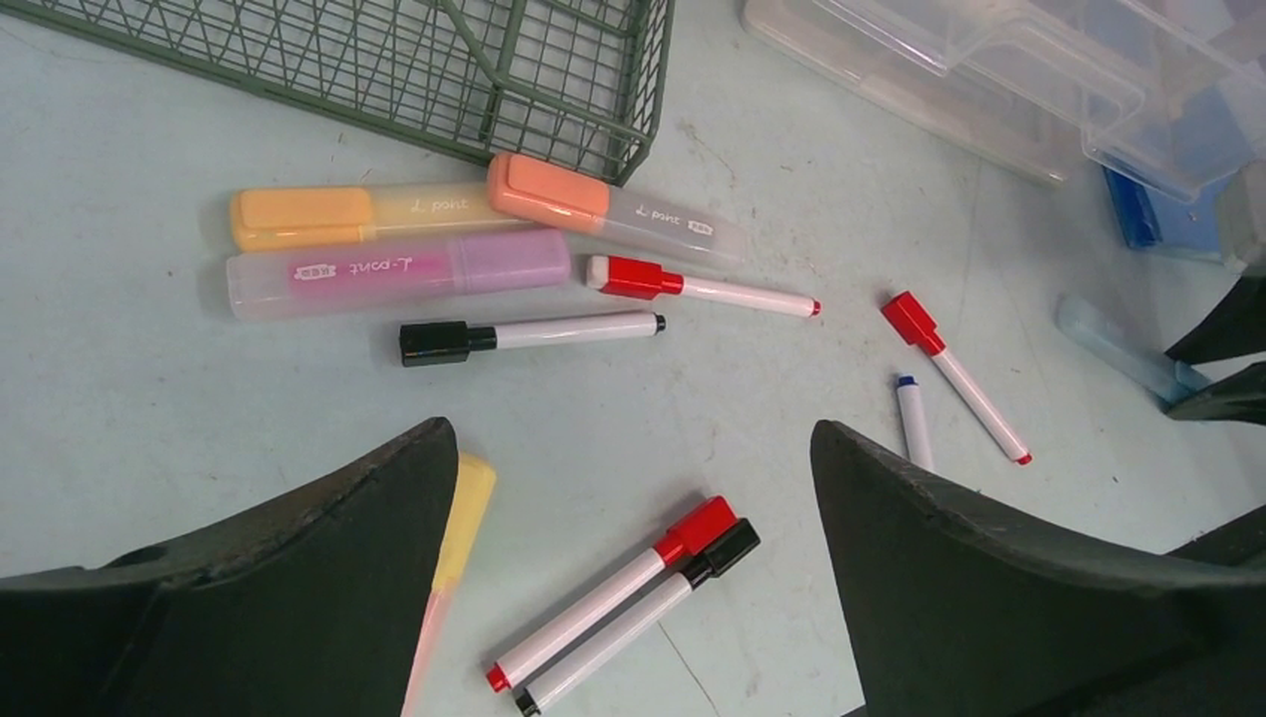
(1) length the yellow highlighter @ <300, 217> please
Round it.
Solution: 9 cm
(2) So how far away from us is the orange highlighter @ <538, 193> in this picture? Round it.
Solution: 24 cm
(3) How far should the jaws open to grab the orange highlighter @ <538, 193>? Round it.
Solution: 2 cm
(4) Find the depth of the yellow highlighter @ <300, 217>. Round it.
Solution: 22 cm
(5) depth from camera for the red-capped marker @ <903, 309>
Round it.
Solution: 31 cm
